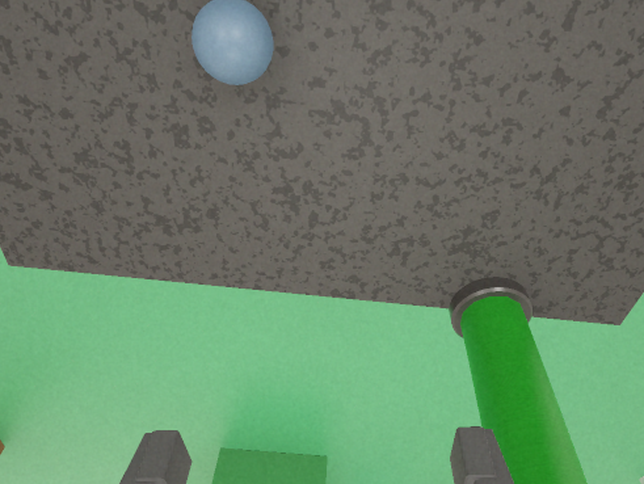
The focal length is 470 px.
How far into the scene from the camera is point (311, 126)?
41.4 cm

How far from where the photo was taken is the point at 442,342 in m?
1.542

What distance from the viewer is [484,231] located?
1.528ft

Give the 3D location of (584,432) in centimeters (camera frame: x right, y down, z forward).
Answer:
(107.9, 78.1, 181.3)

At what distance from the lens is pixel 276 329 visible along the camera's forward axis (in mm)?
1550

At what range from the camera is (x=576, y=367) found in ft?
5.184

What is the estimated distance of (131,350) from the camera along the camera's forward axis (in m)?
1.657

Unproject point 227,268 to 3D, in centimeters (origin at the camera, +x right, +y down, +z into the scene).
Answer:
(-10.1, 3.0, 51.6)

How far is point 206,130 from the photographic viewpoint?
423 mm

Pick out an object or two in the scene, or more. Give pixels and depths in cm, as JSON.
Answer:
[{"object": "ball", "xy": [232, 41], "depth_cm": 32.5}]

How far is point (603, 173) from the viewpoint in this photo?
1.378ft
